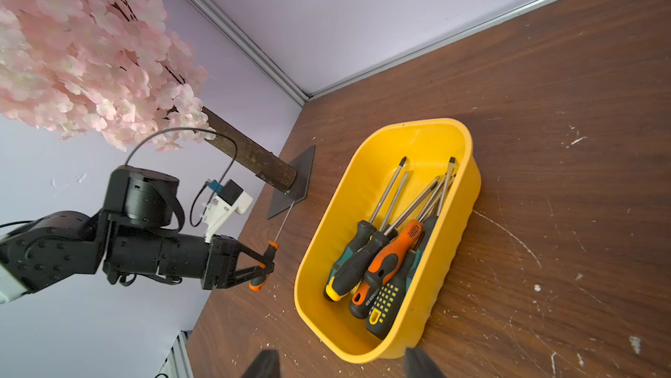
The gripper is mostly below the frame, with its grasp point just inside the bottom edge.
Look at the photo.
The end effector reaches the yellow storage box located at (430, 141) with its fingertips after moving 4.7 inches to the right, 0.9 inches up and 10.1 inches forward.
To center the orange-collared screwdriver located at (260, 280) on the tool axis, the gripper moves 4.8 inches to the left and 7.9 inches down.
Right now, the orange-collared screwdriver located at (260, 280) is 14.6 inches from the gripper tips.
